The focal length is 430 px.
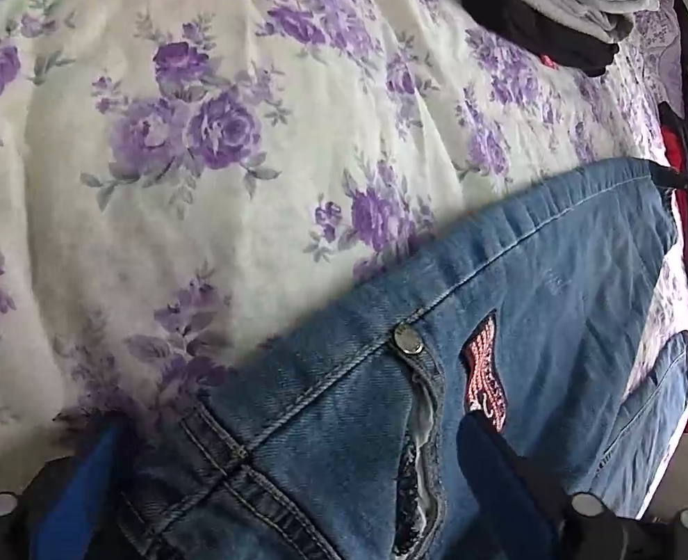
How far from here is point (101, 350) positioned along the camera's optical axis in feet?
0.303

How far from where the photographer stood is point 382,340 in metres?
0.121

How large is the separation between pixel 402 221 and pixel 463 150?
0.067 meters

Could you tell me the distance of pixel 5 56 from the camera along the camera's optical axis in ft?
0.256

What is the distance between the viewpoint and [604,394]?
0.229 m

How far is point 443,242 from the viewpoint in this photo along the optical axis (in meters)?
0.153

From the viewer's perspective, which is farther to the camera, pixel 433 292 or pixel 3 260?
pixel 433 292

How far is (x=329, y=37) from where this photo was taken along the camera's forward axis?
0.466ft

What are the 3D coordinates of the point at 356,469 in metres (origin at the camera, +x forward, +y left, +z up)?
(0.107, -0.004, -0.051)

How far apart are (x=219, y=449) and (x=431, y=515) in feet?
0.264

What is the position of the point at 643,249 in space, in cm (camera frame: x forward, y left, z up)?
(36.3, -31.4, 3.5)

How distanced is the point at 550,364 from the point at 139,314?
0.211 m

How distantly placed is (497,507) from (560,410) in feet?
0.475

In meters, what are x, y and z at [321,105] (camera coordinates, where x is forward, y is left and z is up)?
(0.134, 0.006, 0.058)

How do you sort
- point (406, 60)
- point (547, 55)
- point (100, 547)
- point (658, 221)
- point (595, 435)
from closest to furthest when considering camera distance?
point (100, 547) → point (406, 60) → point (595, 435) → point (547, 55) → point (658, 221)

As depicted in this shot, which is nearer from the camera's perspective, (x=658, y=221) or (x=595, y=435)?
(x=595, y=435)

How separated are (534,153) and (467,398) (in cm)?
17.2

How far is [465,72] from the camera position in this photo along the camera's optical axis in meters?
0.209

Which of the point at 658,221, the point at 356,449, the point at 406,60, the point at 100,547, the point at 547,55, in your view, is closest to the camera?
the point at 100,547

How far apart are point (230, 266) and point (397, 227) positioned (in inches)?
2.59

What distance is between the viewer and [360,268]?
13.7 cm

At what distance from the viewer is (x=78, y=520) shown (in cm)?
6.6
